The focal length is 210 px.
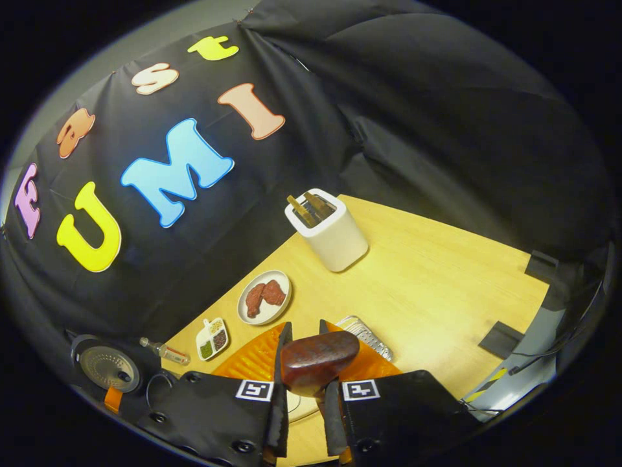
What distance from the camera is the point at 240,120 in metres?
0.643

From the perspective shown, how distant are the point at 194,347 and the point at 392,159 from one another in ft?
3.686

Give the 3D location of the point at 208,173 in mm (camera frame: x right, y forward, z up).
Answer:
(-359, 642, 242)

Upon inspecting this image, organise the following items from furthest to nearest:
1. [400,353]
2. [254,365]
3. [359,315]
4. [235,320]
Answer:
1. [235,320]
2. [359,315]
3. [400,353]
4. [254,365]

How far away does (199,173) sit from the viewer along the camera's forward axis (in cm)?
62.5

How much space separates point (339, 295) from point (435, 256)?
23.9 cm

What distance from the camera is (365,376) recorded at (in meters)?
0.075

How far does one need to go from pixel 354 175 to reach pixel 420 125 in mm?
406

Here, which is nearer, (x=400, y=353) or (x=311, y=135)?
(x=400, y=353)

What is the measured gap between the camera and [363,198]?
932mm

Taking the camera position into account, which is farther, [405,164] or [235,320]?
[405,164]

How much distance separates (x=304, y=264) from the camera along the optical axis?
23.79 inches

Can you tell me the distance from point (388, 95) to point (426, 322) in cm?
79.9

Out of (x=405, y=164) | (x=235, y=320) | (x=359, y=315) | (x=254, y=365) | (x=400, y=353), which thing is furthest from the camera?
(x=405, y=164)

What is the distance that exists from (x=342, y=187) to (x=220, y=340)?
33.21 inches

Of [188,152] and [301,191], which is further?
[301,191]

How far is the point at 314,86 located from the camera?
68.1cm

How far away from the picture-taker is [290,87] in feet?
2.181

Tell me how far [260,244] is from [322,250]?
0.412 m

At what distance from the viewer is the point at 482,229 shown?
63.7cm

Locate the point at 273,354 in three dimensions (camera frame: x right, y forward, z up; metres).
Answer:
(-0.020, 0.093, -0.074)

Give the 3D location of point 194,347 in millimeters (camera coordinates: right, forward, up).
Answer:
(-419, 549, -463)

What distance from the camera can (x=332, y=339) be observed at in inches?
3.27
